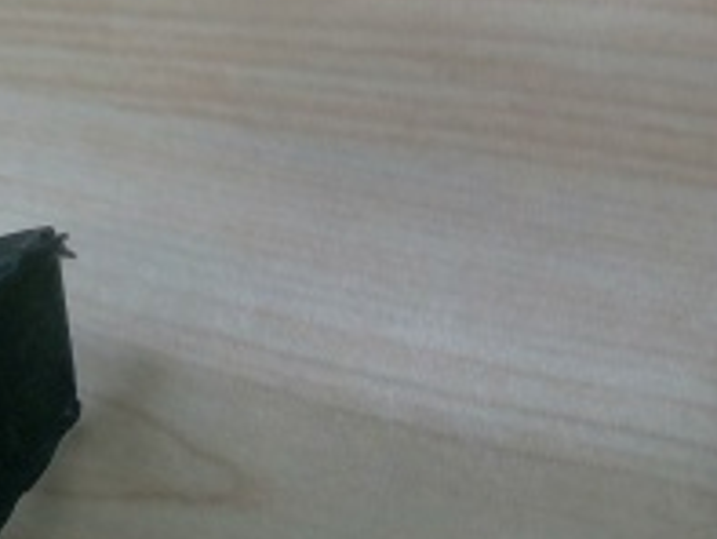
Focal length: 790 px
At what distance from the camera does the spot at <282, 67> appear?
About 0.121 m
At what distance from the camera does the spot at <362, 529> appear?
About 0.094 m
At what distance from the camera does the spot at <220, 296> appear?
About 0.107 m
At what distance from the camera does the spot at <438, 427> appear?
About 0.098 m
